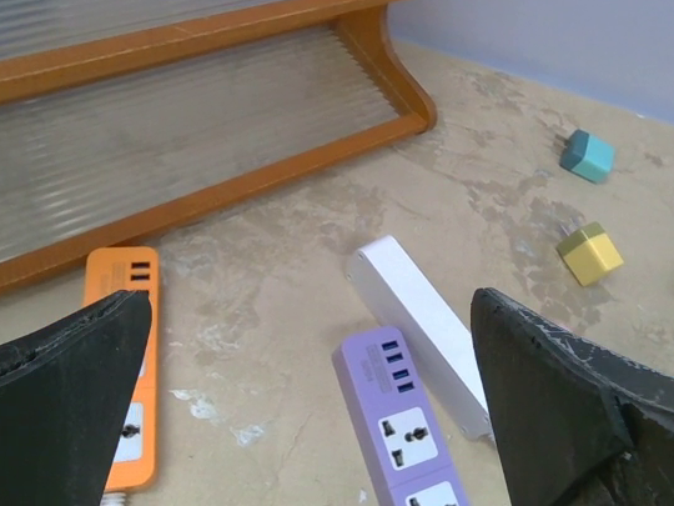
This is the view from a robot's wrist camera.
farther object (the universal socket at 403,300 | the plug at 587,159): the plug
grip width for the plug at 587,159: 0.053 m
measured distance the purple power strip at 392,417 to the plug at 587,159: 0.347 m
